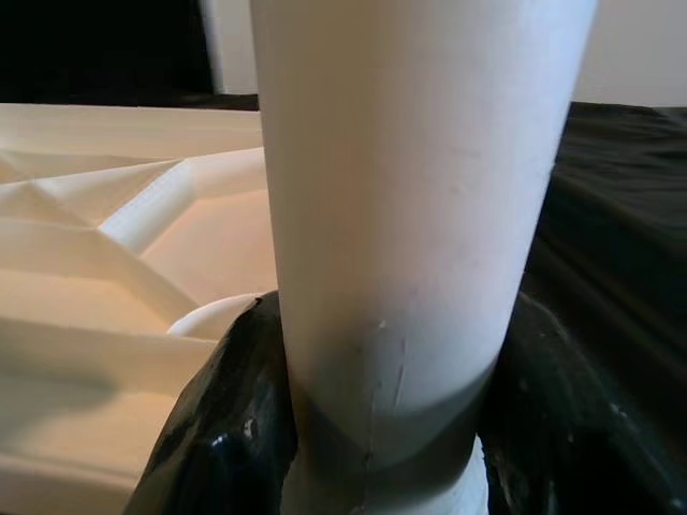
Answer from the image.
In this picture, how far from the camera is the surface at (170, 435), in inches? Just the number.

2.4

Work out how far the surface at (170, 435) is from the surface at (25, 164). [inches] Just the number.

11.7

Which is closer to the camera if you compare the surface at (25, 164) and the surface at (524, 333)?

surface at (524, 333)

how far away is the surface at (335, 398) from the camera in this shot
[inches] Just the number.

2.4

Tell me how far into the scene the surface at (161, 248) sits, measured from the camera. [inches] Just the number.

7.6

Give me the range from the camera to the surface at (407, 333). [inches] Just the number.

2.2

